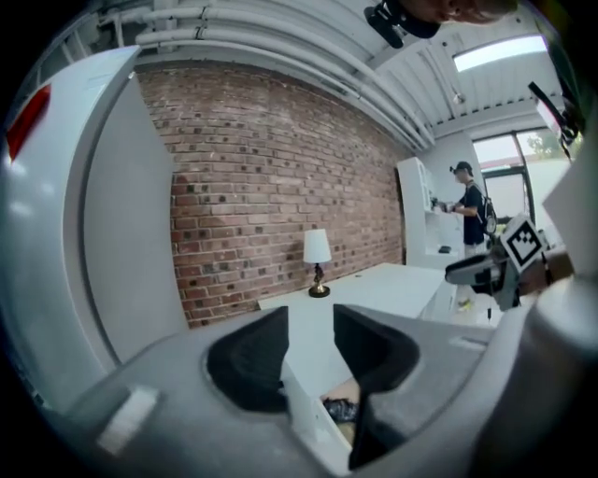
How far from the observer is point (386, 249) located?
136.3cm

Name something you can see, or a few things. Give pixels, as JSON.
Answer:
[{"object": "umbrella", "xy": [339, 409]}, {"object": "person", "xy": [470, 210]}]

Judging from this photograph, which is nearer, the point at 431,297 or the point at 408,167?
the point at 431,297

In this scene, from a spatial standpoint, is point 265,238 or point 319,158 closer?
point 265,238

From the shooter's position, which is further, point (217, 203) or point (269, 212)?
point (269, 212)

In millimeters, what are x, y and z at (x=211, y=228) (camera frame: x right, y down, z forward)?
(-463, -38, 620)

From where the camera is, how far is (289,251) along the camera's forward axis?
82.8 cm

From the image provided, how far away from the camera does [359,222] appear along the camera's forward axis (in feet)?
3.73

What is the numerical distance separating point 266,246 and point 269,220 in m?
0.15

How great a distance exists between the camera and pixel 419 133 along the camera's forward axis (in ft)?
5.53

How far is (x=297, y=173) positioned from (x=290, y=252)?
1.653 ft

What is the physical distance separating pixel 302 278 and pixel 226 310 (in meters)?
0.47

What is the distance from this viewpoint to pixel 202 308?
22.77 inches

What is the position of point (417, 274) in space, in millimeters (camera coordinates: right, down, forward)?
(825, 283, 868)

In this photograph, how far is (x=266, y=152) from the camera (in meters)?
0.76

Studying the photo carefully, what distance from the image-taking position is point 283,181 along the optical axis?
0.81 m

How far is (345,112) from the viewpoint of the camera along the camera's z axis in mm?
1117

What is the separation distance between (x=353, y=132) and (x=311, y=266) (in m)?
1.31
